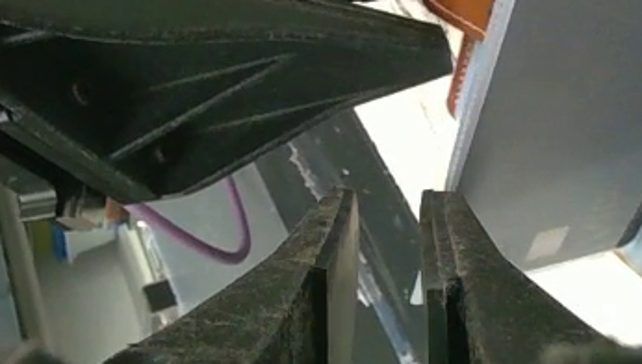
The distance between the lens and pixel (x=253, y=249) is 19.5 inches.
Along the camera's viewing axis, pixel (x=485, y=340) is 3.1 inches out.
The z-distance from the camera to pixel (x=197, y=147) is 7.8 inches.
Between pixel (x=507, y=169) and pixel (x=206, y=51), the one that lies farther from the camera is pixel (x=206, y=51).
The camera sees pixel (x=334, y=134) at a depth of 14.0 inches.
The distance between the lens and pixel (x=69, y=320) is 88.4 inches.
